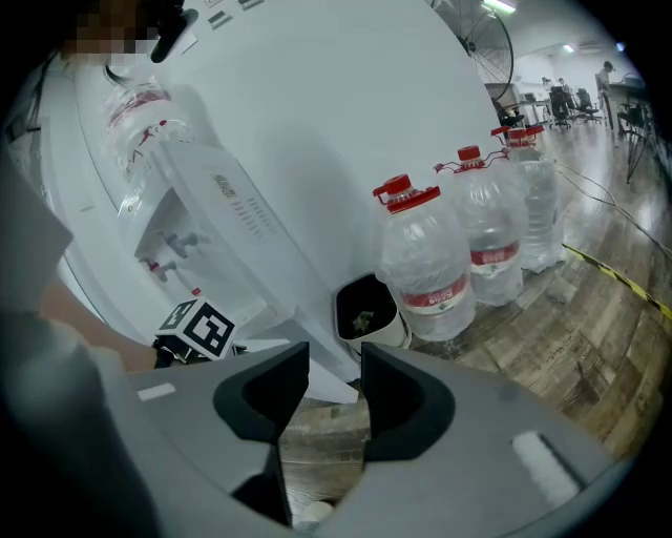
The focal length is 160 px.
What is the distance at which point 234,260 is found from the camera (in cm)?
25.6

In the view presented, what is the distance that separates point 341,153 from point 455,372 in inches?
20.49

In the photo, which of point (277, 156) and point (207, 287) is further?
point (277, 156)

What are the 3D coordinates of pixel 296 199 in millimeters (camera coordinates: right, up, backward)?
(-119, 210, -463)

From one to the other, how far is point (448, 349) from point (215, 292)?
68.9cm

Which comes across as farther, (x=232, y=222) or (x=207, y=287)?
(x=207, y=287)

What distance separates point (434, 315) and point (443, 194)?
0.339m

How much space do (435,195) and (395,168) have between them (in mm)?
250

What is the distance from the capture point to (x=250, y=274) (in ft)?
0.892

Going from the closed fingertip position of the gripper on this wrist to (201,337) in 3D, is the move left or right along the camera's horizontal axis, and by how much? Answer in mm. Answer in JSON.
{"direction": "left", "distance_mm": 140}

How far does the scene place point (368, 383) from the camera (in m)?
0.094

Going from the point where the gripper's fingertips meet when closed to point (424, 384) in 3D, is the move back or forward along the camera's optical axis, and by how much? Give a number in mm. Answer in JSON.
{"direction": "back", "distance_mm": 54}

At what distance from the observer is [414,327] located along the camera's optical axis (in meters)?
0.470

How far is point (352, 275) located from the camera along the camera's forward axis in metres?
0.603

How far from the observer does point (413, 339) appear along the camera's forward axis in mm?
495

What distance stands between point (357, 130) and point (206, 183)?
1.370 ft

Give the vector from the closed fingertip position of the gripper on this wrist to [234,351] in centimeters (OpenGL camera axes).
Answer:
(-12.0, -5.5, -6.0)

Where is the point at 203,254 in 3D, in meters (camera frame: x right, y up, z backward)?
(-0.270, 0.024, -0.270)

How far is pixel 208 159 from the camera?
10.09 inches

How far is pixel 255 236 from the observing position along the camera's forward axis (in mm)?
329

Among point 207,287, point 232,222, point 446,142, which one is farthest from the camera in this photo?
point 446,142

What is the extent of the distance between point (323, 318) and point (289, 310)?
15.7cm

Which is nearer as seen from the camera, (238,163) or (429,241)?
(429,241)

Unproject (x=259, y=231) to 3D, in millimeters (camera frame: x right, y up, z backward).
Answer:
(-180, 84, -355)

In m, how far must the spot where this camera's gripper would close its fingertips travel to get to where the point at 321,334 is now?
0.336

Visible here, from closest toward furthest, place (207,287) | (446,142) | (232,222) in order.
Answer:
(232,222), (207,287), (446,142)

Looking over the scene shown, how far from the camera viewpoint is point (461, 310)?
1.252 ft
